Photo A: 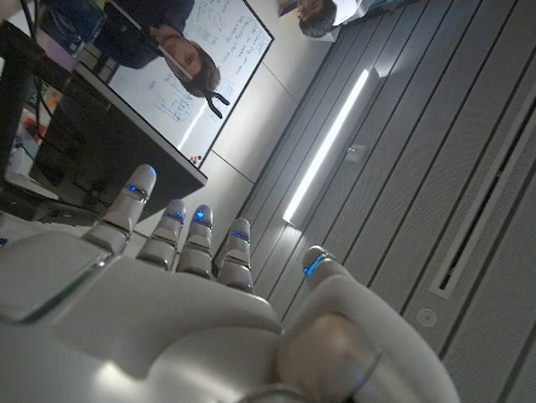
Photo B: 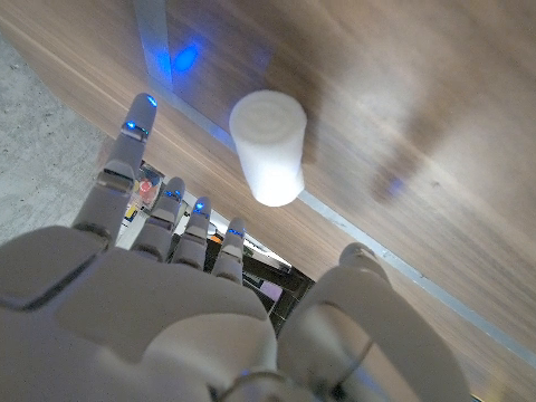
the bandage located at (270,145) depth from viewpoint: 11 centimetres
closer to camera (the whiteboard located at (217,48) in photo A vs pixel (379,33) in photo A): the whiteboard located at (217,48) in photo A
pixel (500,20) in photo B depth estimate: 7 centimetres
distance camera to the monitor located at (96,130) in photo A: 62 centimetres
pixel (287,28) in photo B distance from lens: 9 centimetres
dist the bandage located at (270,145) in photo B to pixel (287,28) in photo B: 4 centimetres
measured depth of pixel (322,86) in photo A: 254 centimetres
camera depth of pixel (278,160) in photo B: 11 centimetres
